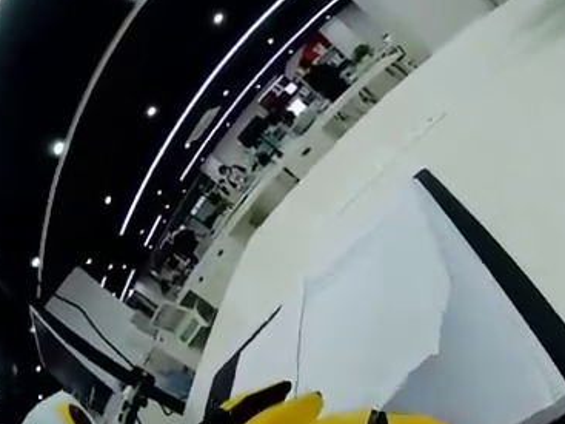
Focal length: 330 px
Work out which of pixel (230,119) and the folder seen at (528,318) is closer to the camera.
the folder seen at (528,318)

camera distance: pixel (474,122) less than pixel (444,272)?
no

What's the distance to pixel (310,332) from the camera position, in meters?
0.30m

Looking at this photo, is pixel (264,239) or pixel (153,116) farther from where the picture was taken?
pixel (153,116)

